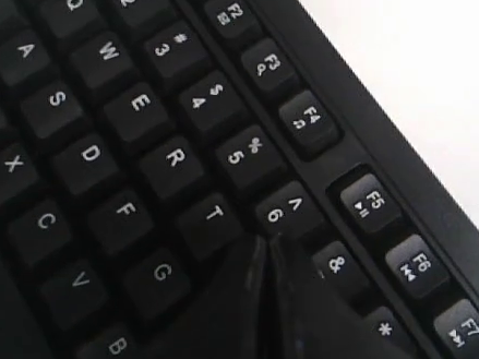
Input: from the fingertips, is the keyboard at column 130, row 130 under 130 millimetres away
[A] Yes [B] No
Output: [A]
